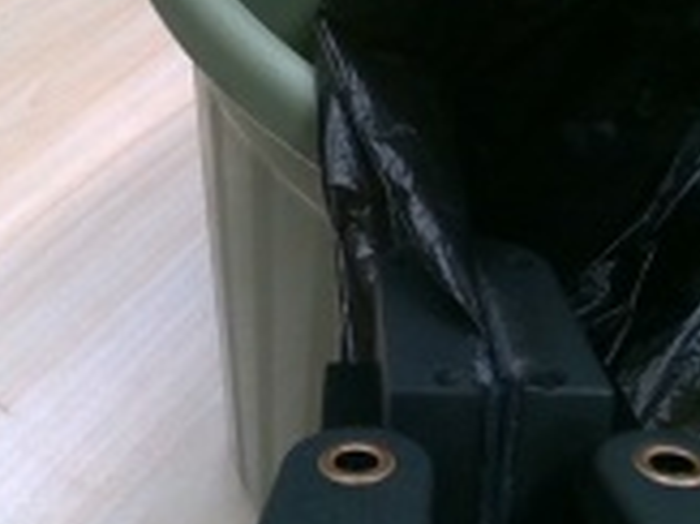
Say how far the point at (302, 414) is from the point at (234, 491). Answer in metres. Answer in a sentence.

Going straight from the point at (302, 414) to the point at (234, 491) covers 0.096 metres.

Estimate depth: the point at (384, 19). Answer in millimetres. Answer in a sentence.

The camera is separated from the point at (384, 19) by 105 millimetres.

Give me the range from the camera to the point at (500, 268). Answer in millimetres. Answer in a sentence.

The point at (500, 268) appears at a camera distance of 95 millimetres.

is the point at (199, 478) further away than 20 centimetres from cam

yes

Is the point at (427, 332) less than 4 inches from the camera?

yes

